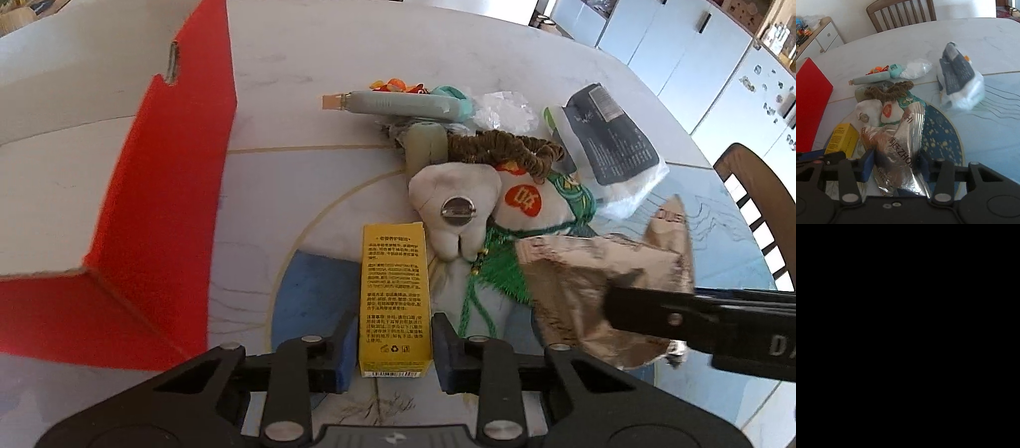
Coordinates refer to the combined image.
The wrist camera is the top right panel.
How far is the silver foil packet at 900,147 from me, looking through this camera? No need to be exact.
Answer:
That's 12 cm.
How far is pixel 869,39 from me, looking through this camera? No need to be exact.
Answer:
That's 49 cm.
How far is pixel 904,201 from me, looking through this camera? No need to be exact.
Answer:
That's 6 cm.
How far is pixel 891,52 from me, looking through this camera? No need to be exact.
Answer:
That's 40 cm.
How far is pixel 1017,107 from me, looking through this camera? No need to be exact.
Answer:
That's 21 cm.
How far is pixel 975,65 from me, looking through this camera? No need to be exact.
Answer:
That's 29 cm.
